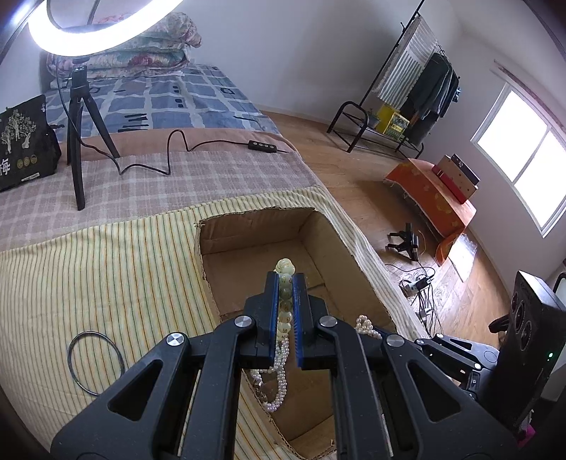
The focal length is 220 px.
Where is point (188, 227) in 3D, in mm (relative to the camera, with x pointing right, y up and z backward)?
(-127, -5, -270)

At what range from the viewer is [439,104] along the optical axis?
144.9cm

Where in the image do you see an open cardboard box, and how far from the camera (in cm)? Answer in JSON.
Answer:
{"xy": [248, 244], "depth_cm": 27.6}

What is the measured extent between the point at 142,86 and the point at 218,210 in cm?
70.9

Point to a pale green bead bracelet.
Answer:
[285, 283]

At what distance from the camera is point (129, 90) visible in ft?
1.71

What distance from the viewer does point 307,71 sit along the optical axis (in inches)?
57.41

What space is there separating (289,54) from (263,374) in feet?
5.89

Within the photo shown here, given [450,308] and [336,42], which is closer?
[450,308]

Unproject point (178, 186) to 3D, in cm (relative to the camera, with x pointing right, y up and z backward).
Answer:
(-16.7, 5.9, -31.4)

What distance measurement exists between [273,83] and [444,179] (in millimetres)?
1566

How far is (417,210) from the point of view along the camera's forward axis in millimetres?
1404

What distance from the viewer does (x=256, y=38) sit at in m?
1.08

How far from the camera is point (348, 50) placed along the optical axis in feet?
4.53

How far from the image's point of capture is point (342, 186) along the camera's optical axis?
4.032 ft

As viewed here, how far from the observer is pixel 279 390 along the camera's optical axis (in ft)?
0.56

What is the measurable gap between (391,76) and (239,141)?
64.71 inches

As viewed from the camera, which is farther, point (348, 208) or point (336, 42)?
point (336, 42)

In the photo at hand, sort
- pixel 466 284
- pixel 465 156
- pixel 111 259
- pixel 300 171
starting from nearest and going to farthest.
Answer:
pixel 111 259
pixel 300 171
pixel 466 284
pixel 465 156
